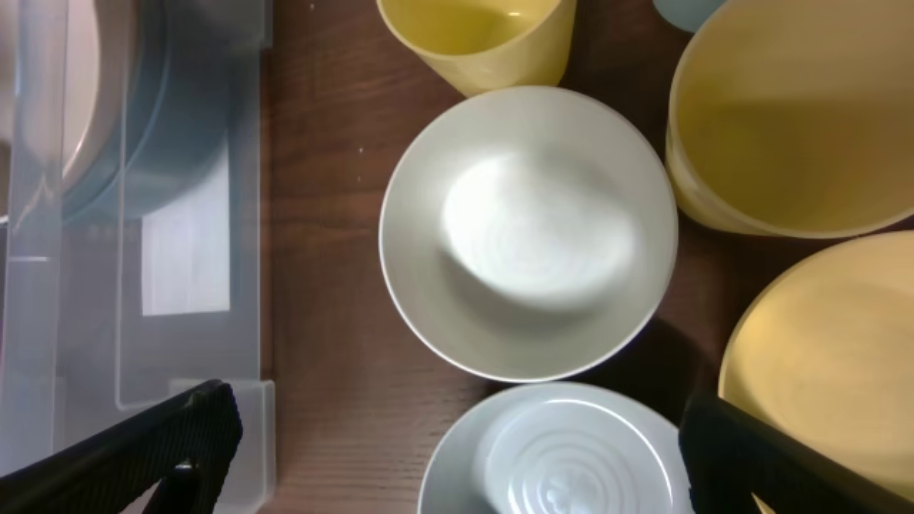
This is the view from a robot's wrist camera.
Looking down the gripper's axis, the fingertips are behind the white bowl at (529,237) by 13.9 cm.
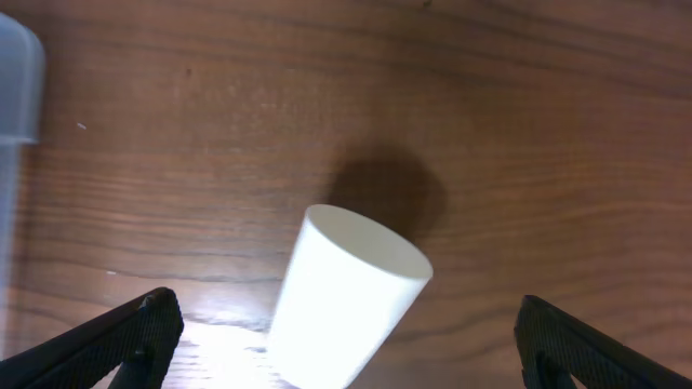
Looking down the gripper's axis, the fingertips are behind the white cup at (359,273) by 4.9 cm.
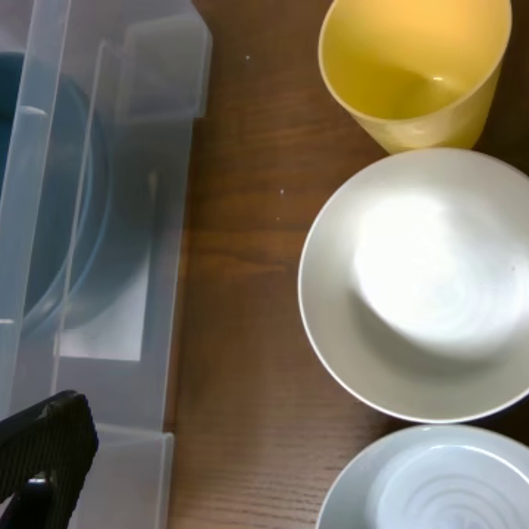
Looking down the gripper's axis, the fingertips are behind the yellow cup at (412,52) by 19.6 cm.
